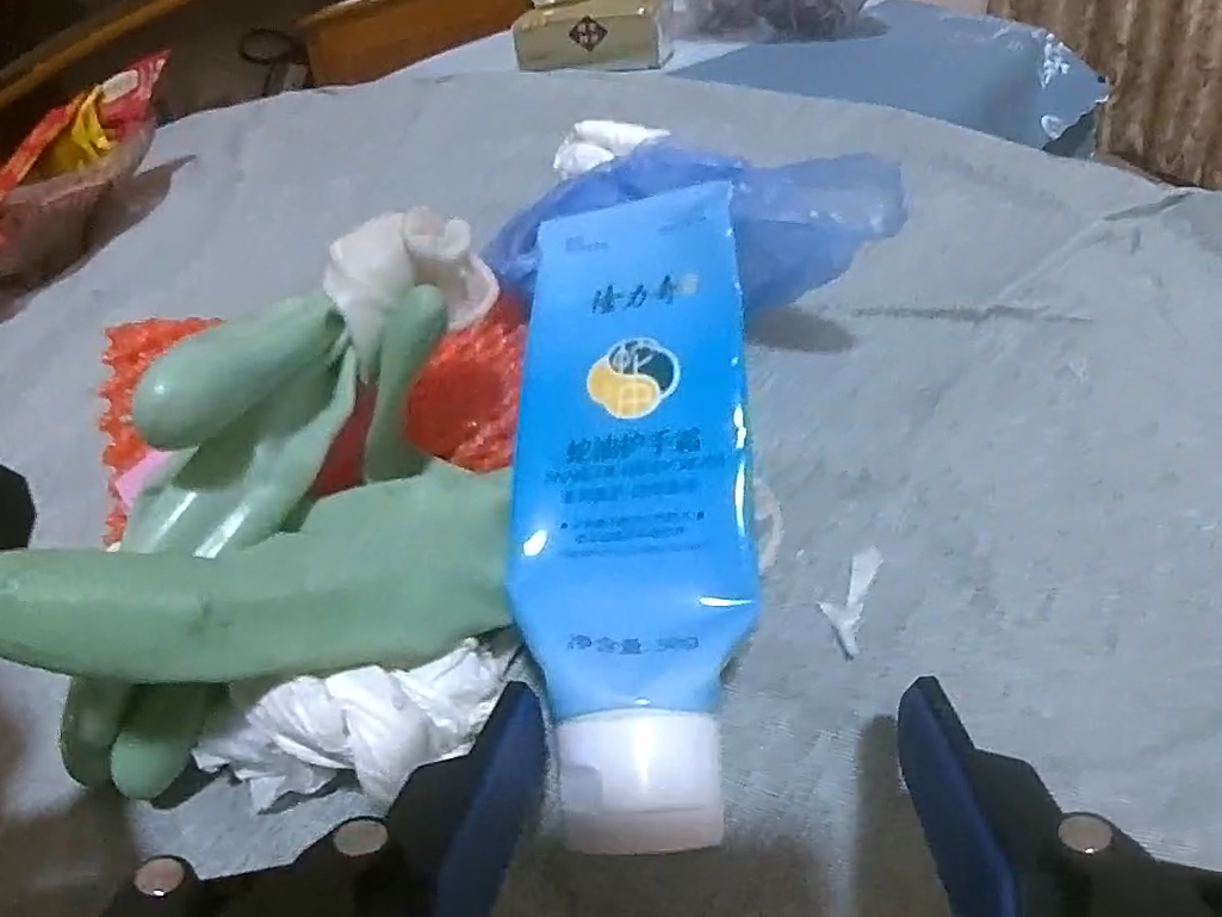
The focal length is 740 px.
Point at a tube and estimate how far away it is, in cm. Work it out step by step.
Location: (631, 521)
Opposite edges: (511, 528), (751, 514)
Size in the image = sqrt((751 - 511)^2 + (528 - 514)^2) = 240 px
Real size: about 4.5 cm
Depth = focal length * real size / size in the image = 740 * 4.5 / 240 = 13.9 cm
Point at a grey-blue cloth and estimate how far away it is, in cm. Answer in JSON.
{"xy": [1121, 435], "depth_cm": 18.8}
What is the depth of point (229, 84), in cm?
108.7
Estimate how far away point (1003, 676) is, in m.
0.141
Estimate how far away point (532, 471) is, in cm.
13.8
